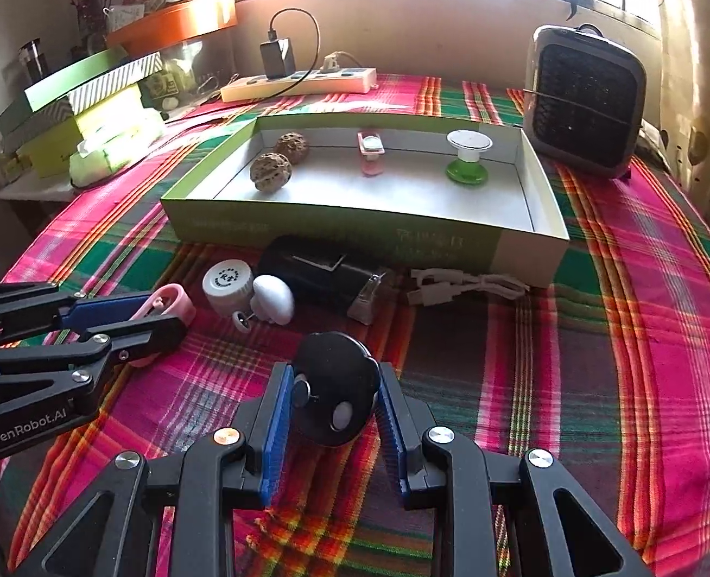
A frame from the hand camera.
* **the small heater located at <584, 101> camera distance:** 20 cm
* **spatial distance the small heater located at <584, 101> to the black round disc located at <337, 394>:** 30 cm
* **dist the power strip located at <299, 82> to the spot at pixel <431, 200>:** 35 cm
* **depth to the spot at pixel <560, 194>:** 23 cm
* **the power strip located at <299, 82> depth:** 42 cm
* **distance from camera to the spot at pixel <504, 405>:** 12 cm
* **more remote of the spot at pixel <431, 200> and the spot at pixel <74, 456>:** the spot at pixel <431, 200>
